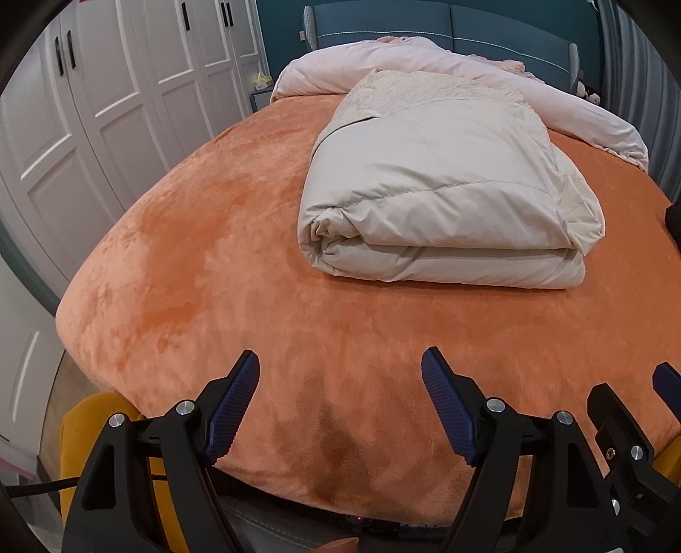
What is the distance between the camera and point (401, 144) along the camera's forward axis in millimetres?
166

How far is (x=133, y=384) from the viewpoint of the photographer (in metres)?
0.17

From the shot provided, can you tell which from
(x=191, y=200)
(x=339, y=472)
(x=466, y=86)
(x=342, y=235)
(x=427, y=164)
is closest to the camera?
(x=339, y=472)

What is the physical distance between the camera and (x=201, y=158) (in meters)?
0.49

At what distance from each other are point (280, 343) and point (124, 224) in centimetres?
41.4

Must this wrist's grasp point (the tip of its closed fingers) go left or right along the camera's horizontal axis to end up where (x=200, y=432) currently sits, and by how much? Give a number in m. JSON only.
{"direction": "left", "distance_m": 0.043}

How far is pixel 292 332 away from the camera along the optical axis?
0.631 ft

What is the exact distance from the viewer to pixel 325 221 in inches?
6.30

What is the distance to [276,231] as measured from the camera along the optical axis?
273mm

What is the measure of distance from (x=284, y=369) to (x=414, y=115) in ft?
0.75

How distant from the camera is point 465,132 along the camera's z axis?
6.38 inches

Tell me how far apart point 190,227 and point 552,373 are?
422 mm

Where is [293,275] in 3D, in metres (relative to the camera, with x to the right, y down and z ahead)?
(-0.042, -0.009, 0.229)

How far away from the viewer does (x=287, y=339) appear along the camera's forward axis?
0.619 feet

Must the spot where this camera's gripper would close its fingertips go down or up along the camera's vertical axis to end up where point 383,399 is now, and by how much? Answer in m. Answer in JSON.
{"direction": "down", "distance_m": 0.038}

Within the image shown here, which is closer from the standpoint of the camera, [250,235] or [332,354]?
[332,354]

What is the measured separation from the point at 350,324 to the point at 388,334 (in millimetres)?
30

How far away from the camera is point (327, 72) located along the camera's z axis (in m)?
0.75

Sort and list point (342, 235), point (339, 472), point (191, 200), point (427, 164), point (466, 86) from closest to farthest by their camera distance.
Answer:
point (339, 472), point (427, 164), point (342, 235), point (466, 86), point (191, 200)

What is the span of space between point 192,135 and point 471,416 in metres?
1.57

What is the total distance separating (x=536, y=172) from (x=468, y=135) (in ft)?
0.20

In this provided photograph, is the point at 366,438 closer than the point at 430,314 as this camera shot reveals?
Yes

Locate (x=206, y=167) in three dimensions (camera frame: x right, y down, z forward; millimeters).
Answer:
(-276, -243, 444)

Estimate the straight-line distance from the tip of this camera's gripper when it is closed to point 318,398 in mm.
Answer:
52

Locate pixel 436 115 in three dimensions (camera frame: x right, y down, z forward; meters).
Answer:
(0.080, -0.147, 0.180)

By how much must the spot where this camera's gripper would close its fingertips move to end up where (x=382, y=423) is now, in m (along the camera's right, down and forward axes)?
(0.026, 0.051, 0.018)
